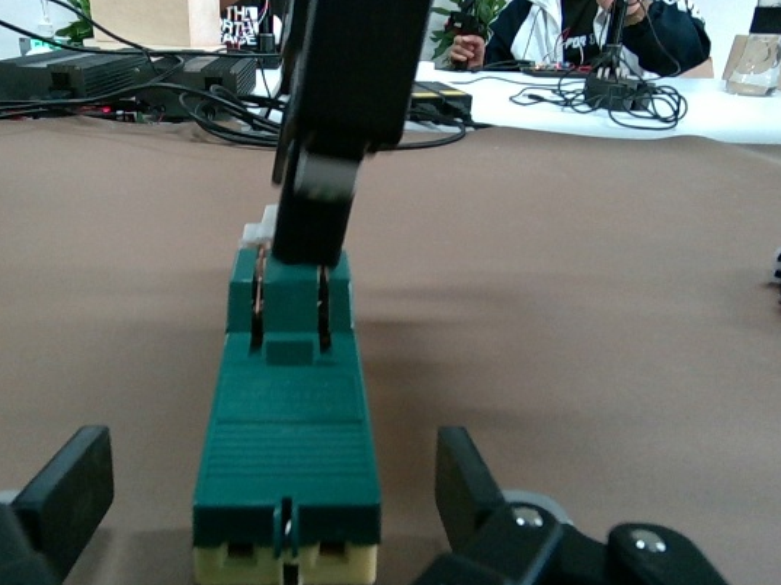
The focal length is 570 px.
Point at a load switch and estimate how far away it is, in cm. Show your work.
Location: (287, 421)
Opposite edges: (211, 405), (367, 411)
Size in the image = sqrt((367 - 211)**2 + (411 - 405)**2) = 156 px
Actual size ~ 4.3 cm
Distance from the camera = focal length * actual size / size in the image = 570 * 4.3 / 156 = 15.7 cm
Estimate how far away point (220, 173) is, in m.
0.459
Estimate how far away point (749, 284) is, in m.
0.299
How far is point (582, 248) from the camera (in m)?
0.339
